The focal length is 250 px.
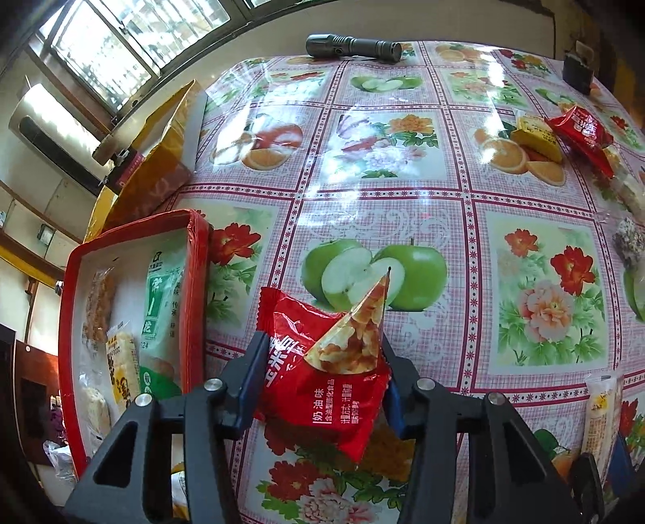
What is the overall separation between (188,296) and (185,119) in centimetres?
19.7

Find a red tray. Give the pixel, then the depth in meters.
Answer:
[193, 306], 0.123 meters

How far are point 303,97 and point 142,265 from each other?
0.754 ft

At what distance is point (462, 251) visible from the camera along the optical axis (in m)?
0.12

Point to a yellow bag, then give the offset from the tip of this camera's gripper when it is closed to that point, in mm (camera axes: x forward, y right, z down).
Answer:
[161, 161], offset (27, -129, -125)

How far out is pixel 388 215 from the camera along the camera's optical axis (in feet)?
0.49

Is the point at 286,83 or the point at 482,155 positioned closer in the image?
the point at 482,155

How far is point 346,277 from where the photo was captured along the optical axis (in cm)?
14.4

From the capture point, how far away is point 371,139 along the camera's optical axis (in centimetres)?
18.4

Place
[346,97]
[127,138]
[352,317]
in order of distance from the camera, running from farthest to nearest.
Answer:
1. [127,138]
2. [346,97]
3. [352,317]

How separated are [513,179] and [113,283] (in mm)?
329

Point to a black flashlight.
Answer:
(352, 44)

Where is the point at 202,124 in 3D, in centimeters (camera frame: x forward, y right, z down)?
(25.4, -15.1, -19.2)

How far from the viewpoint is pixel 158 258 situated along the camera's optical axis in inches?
5.99

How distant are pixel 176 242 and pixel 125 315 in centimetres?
7.7

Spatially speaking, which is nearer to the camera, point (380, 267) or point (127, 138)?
point (380, 267)

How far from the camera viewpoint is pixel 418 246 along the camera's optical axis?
13.6 cm

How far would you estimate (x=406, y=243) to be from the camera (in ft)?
0.46

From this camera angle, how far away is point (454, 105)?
0.17m

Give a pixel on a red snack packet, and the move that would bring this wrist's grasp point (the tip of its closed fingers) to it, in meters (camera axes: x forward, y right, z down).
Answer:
(322, 379), offset (-0.041, 0.001, 0.006)

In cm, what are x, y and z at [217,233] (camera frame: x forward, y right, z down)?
(17.4, -7.6, -3.0)
